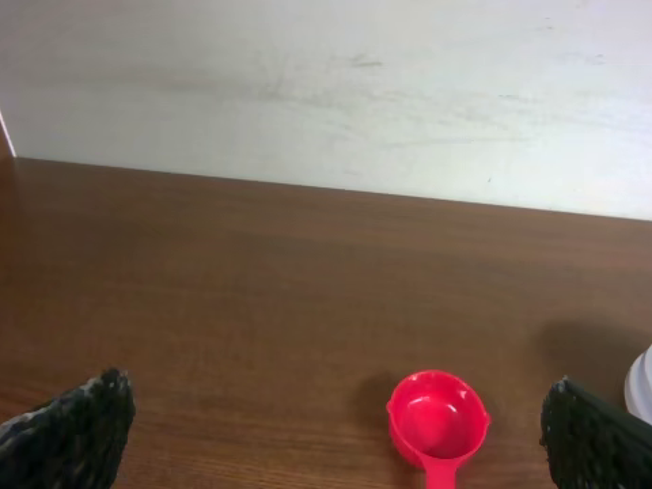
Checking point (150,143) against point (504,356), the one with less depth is point (504,356).
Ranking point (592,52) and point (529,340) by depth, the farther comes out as point (592,52).
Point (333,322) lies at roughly 14.6 in from the camera.
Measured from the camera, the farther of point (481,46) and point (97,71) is point (97,71).
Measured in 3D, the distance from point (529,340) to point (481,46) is 13.9 in.
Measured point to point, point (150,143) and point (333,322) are 17.1 in apart.
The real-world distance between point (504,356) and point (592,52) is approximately 15.5 in.
